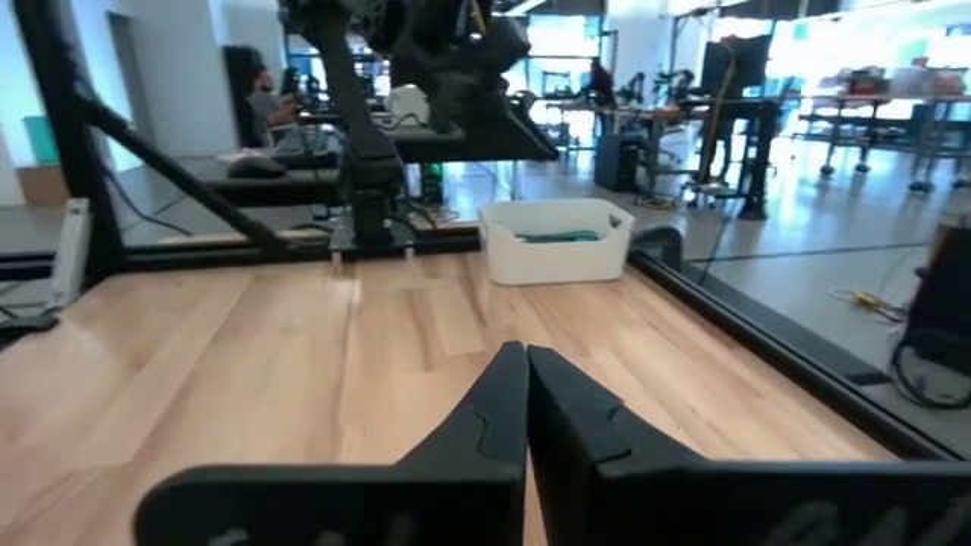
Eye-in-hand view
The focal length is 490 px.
breadth of the white bin at (524,263): 7.5 inches
